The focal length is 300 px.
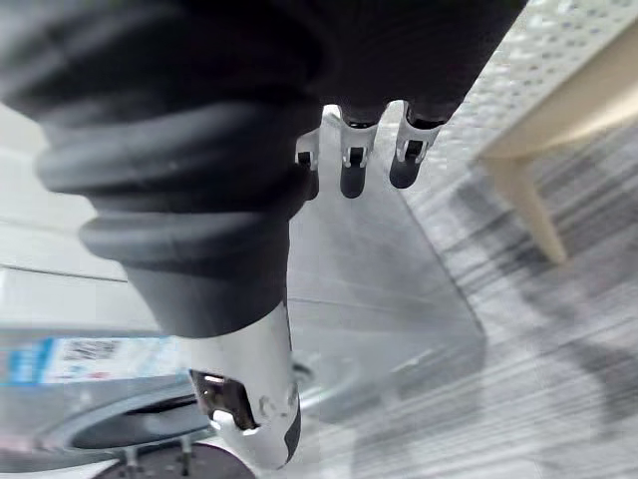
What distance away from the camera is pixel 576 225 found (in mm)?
510

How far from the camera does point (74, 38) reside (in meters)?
0.035

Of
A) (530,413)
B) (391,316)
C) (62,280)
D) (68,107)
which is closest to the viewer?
(68,107)

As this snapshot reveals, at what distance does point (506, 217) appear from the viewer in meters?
0.584

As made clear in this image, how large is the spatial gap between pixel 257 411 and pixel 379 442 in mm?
755

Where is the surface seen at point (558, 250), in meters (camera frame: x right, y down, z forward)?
(0.428, 0.001, 0.520)

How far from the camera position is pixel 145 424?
495 mm

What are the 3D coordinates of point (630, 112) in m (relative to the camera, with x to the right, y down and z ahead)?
(0.201, -0.087, 0.185)

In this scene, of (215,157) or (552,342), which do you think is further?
(552,342)

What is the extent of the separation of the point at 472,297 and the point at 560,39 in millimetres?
520

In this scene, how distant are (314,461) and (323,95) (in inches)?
37.05

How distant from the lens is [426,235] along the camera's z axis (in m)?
0.698

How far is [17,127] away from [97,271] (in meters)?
0.129

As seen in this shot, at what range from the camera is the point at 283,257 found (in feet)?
0.217

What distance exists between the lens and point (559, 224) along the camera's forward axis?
52.6 cm

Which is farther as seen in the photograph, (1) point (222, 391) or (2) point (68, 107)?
(1) point (222, 391)

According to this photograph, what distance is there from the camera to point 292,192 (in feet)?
0.195
